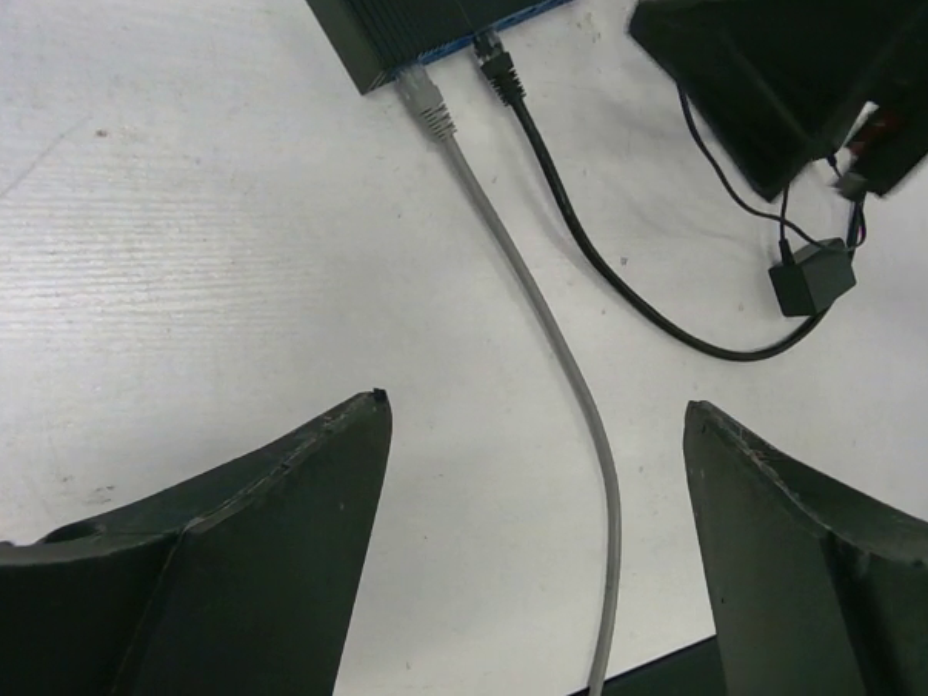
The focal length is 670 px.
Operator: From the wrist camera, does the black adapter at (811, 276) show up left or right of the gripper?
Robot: From what I can see, right.
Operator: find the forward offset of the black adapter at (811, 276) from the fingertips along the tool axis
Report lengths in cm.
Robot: Around 20.8 centimetres forward.
